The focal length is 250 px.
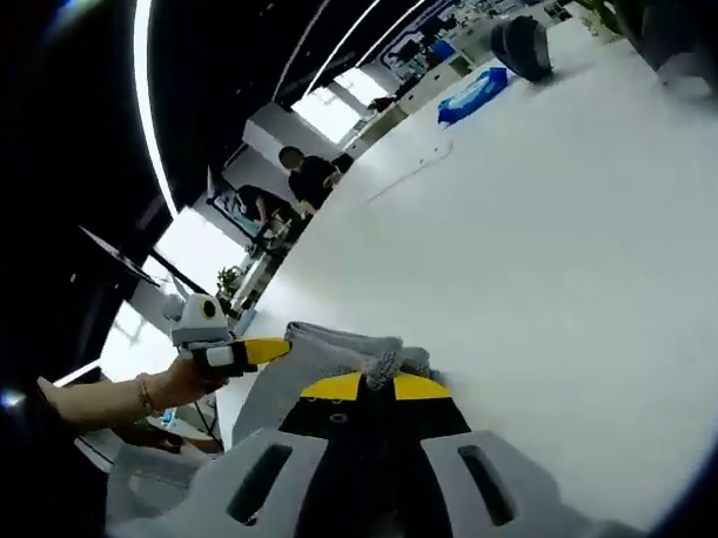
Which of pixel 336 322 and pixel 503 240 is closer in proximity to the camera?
pixel 503 240

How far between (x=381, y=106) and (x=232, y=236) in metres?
3.568

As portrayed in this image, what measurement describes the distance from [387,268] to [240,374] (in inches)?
8.03

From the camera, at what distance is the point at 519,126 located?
8.29 inches

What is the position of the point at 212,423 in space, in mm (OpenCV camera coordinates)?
(-2625, 2740, 3180)

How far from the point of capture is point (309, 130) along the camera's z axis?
4.232 m

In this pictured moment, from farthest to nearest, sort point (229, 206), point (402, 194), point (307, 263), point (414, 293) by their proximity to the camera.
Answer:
point (229, 206), point (307, 263), point (402, 194), point (414, 293)

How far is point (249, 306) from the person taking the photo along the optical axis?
2.505 ft

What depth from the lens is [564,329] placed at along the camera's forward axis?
0.088m

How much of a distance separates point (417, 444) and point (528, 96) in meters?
0.406

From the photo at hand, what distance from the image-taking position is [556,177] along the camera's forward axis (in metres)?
0.137

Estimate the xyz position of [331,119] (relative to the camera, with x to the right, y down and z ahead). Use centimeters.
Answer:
(-66.5, -348.1, 501.2)

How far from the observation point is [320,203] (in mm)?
2265

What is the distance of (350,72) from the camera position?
5023mm

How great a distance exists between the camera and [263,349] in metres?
0.230

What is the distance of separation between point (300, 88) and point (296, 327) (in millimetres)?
6260

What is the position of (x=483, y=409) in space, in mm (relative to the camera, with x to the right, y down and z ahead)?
(62, 72, 99)

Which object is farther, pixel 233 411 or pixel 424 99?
pixel 424 99

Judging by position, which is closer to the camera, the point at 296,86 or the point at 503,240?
the point at 503,240

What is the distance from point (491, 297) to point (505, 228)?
0.059 metres

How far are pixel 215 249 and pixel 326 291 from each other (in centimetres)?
468.0

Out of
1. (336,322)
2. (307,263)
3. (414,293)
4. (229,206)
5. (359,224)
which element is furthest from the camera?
(229,206)

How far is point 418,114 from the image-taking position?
0.732 meters
